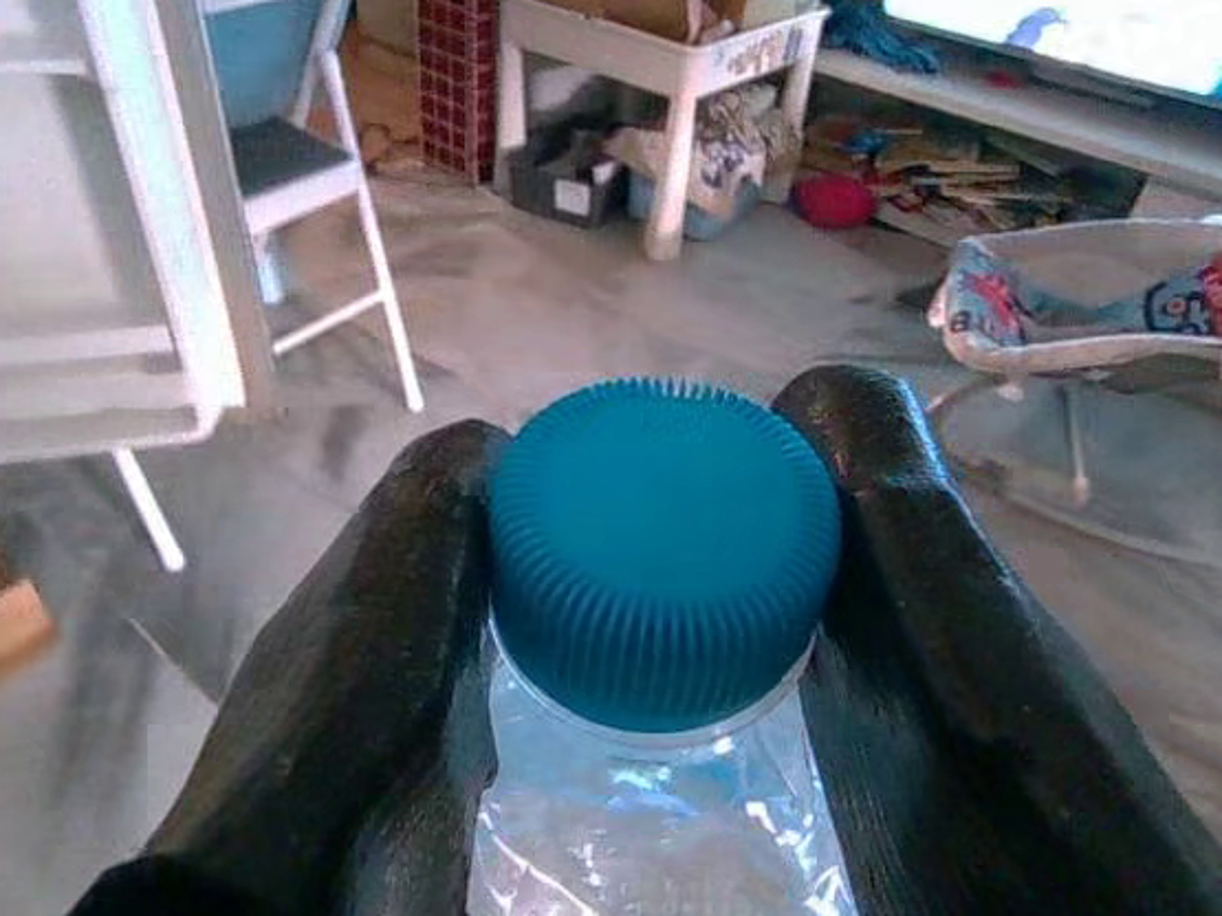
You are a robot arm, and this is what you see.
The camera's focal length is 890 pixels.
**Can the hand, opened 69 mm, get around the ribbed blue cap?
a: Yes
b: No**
a

